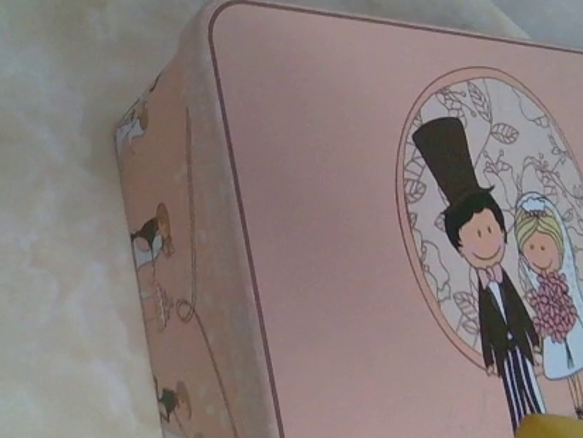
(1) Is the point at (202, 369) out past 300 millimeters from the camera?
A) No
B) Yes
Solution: A
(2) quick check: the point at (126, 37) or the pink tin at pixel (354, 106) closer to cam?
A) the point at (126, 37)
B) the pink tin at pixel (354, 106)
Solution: B
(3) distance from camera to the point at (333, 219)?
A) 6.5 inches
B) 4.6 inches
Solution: A
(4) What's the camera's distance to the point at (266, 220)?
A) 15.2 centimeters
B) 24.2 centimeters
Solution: A
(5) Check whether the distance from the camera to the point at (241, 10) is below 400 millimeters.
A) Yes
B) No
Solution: A
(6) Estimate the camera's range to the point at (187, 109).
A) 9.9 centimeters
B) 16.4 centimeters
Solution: B
